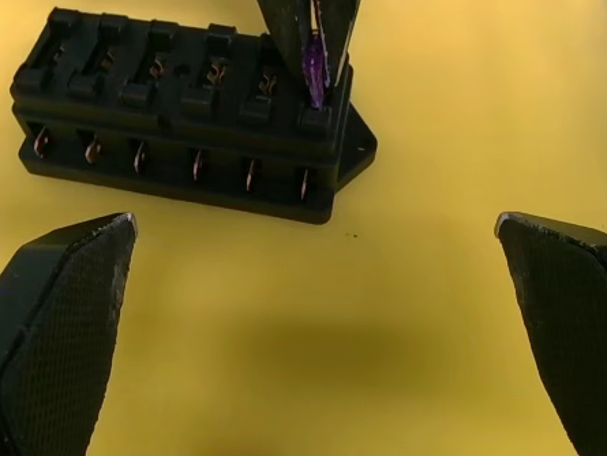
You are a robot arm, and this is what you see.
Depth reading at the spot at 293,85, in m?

The scene depth at the spot at 293,85 is 0.133 m.

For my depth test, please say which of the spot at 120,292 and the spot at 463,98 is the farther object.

In this photo, of the spot at 120,292 and the spot at 463,98, the more distant one is the spot at 463,98.

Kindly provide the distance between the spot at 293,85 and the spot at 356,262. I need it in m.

The distance from the spot at 293,85 to the spot at 356,262 is 0.050 m.

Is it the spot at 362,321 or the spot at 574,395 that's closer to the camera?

Comparing how far the spot at 362,321 and the spot at 574,395 are from the camera, the nearer is the spot at 574,395.

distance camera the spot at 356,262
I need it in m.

The spot at 356,262 is at a depth of 0.147 m.

